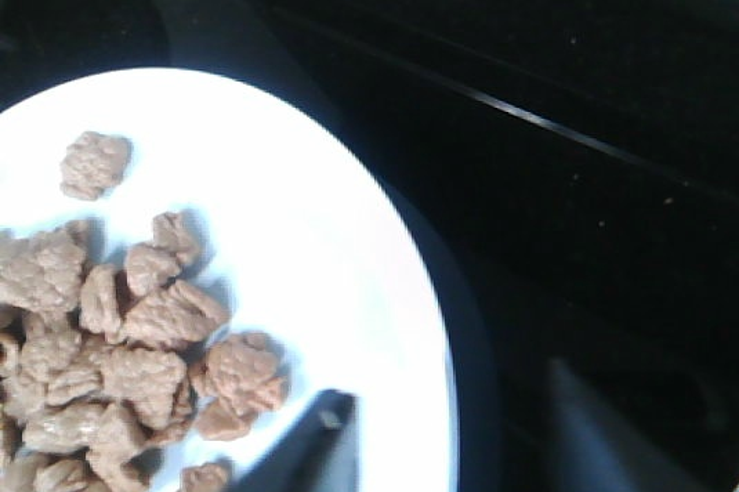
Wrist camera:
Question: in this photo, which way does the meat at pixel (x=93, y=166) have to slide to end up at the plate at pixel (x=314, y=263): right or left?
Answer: right

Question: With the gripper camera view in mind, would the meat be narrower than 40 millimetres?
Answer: Yes.

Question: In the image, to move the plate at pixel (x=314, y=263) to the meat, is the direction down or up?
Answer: up

